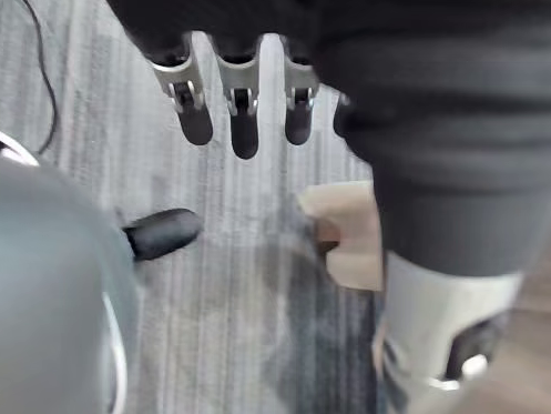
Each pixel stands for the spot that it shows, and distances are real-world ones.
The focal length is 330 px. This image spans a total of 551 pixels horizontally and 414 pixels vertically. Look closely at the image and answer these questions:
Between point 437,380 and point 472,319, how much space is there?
0.02m

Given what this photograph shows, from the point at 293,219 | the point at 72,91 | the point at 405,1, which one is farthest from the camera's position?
the point at 293,219

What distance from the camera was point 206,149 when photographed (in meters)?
0.61

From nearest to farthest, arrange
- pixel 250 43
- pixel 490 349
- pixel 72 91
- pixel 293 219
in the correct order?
pixel 490 349 < pixel 250 43 < pixel 72 91 < pixel 293 219

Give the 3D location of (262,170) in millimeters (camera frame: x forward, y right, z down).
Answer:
(644, -25, -71)

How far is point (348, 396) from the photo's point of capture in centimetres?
66.3

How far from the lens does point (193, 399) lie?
0.57 m

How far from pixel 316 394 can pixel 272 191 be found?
1.281 ft

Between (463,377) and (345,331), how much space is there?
0.64 m

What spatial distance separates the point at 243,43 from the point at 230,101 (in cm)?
5.8

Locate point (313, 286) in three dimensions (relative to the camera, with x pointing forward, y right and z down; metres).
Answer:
(0.661, 0.074, 0.156)

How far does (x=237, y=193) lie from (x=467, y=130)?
22.91 inches

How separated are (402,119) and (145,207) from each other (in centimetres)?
56.6

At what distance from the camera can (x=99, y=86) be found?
550mm

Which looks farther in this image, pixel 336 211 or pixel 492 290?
pixel 336 211

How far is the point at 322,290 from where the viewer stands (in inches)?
26.21

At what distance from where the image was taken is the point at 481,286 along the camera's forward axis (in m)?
0.06

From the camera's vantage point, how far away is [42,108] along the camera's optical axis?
1.710 ft

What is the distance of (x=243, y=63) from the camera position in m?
0.13

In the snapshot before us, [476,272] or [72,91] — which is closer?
[476,272]

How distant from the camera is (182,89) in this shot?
0.458ft

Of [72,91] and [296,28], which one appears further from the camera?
[72,91]

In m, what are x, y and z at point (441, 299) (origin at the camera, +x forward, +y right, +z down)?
(0.068, 0.033, 0.018)
